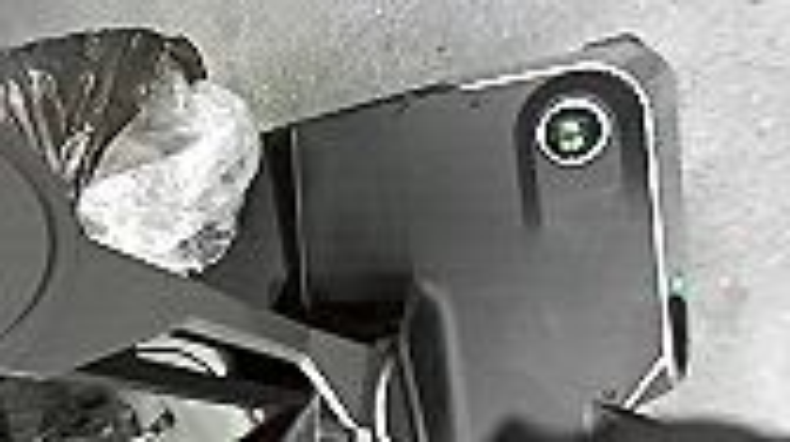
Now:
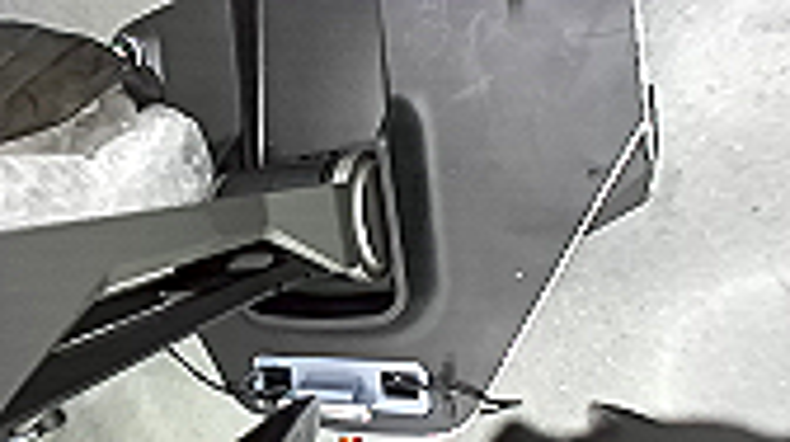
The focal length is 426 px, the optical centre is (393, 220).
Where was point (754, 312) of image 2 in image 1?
out of view
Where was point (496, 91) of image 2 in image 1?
[513, 298]
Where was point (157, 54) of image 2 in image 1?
hidden
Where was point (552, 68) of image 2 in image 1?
[569, 286]
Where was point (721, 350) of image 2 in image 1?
out of view
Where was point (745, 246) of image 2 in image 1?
out of view
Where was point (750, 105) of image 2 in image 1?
out of view
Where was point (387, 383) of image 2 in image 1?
out of view
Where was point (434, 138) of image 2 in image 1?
[456, 332]
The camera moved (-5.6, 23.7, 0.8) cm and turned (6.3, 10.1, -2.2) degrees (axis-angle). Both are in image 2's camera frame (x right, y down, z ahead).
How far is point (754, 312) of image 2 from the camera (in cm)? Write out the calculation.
Match in image 1: out of view, so can't triangulate
Estimated depth: about 58.9 cm
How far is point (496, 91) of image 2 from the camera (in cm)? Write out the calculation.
Match in image 1: (513, 298)
Lens distortion: small
Without the rotation = (513, 298) rotated by (-6.3, -10.1, 2.2) degrees = (433, 347)
Parallax in y = 347 - 91 = 256 px
Pixels from centre = 347 - 220 = 127 px
Depth = (focal length * move down - pixels from centre * move ahead) / parallax = (426 * 23.7 - 127 * 0.8) / 256 = (10096.2 - 101.6) / 256 = 9994.6 / 256 = 39.0 cm
